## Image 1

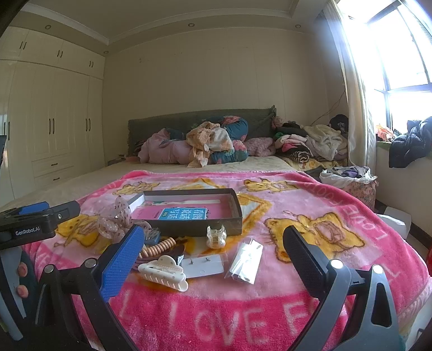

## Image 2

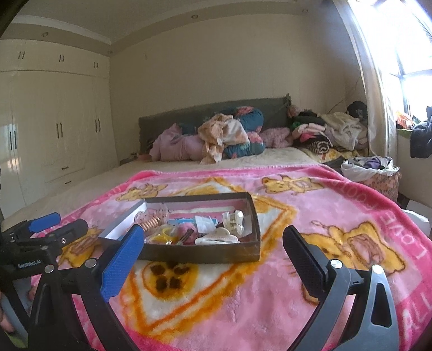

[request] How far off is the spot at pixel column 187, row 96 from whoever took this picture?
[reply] 2.32 meters
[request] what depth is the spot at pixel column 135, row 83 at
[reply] 2.41 meters
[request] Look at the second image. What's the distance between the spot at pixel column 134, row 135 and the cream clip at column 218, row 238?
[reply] 2.85 meters
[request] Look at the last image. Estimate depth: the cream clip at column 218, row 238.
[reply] 0.27 meters
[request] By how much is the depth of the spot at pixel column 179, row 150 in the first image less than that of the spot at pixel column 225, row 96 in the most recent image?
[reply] 0.74 meters
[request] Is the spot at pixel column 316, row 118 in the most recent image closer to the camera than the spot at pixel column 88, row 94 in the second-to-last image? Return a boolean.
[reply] true
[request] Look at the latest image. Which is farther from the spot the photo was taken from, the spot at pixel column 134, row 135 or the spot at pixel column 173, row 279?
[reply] the spot at pixel column 134, row 135
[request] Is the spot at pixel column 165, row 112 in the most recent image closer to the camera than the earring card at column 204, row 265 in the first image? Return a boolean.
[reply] false
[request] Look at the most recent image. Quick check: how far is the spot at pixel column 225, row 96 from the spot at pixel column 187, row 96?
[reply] 0.57 meters
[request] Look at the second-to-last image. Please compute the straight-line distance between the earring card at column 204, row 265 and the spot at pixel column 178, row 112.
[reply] 2.51 meters
